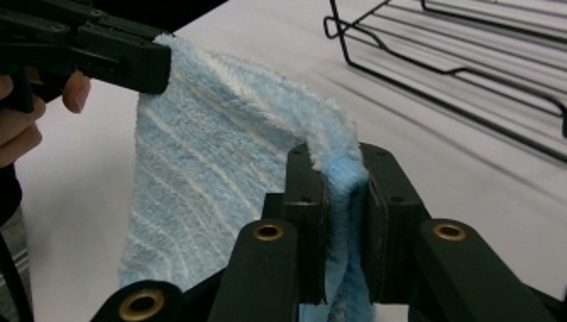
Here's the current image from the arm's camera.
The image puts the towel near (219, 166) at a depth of 16.2 cm.
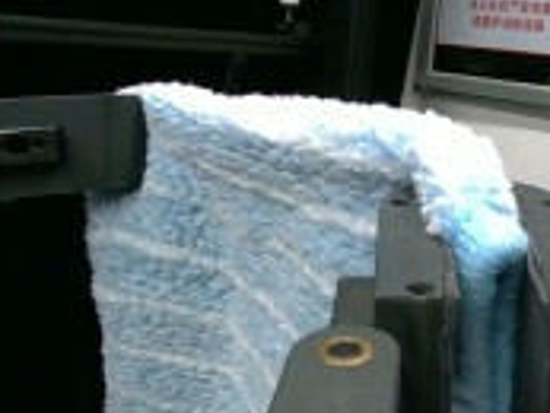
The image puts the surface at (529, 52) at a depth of 143.6 cm.
